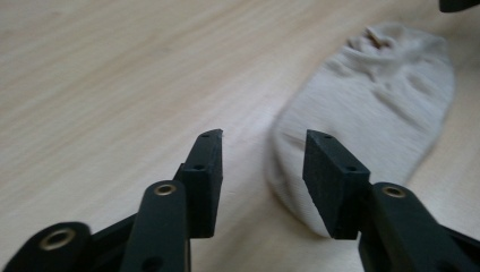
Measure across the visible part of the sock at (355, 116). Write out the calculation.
Actual span ≈ 9.1 cm
Edges: (310, 78), (416, 167)
Apparent span = √((416 − 310)² + (167 − 78)²) = 138 px
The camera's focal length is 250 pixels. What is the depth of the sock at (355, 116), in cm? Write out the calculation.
Depth = focal length × actual span / apparent span = 250 × 9.1 / 138 = 16.5 cm
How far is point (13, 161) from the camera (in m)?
0.153
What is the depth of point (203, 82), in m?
0.186
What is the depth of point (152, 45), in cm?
20.8
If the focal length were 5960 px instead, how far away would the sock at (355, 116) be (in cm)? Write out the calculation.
Depth = focal length × actual span / apparent span = 5960 × 9.1 / 138 = 393.0 cm
